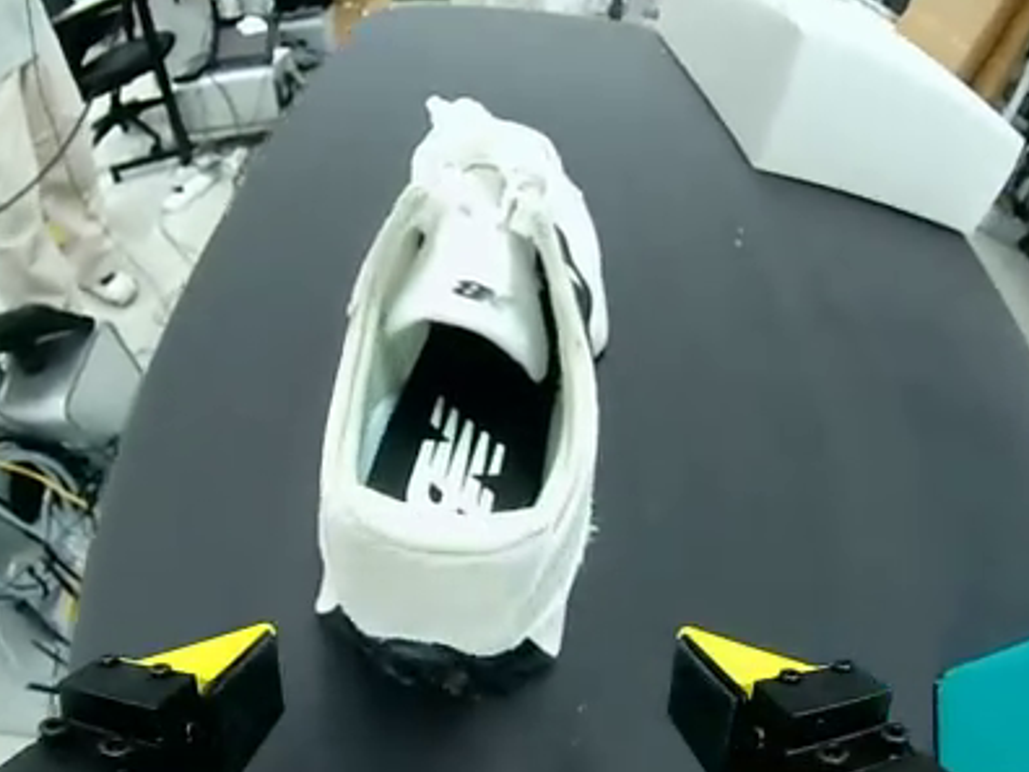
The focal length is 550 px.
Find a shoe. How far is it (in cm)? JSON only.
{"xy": [456, 396], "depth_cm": 21.0}
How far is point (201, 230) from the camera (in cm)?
144.2
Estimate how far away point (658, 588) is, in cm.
21.2
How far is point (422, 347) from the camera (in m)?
0.216
